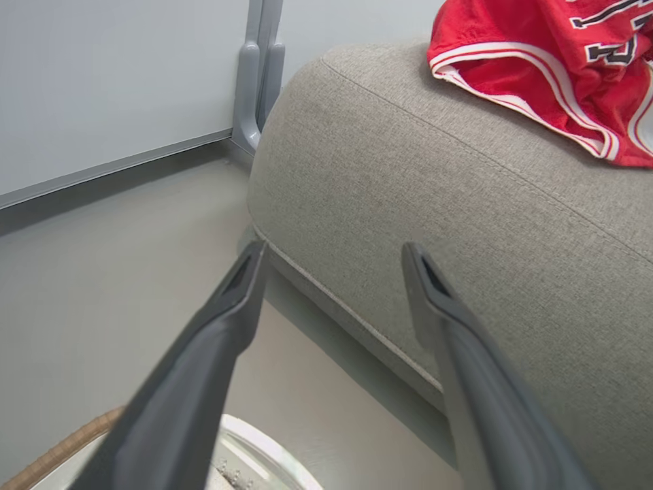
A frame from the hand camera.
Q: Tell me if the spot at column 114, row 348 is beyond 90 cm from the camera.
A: no
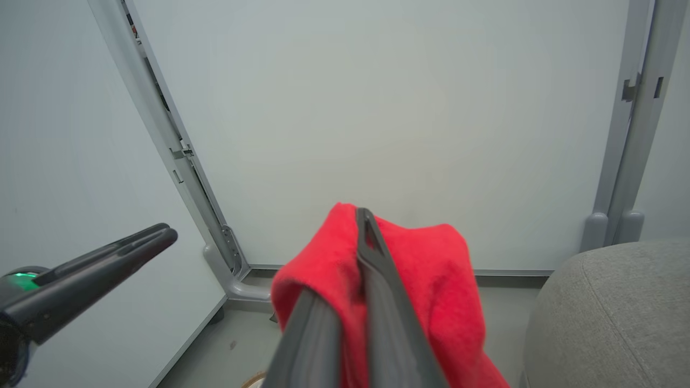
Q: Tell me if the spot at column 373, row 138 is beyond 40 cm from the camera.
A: yes
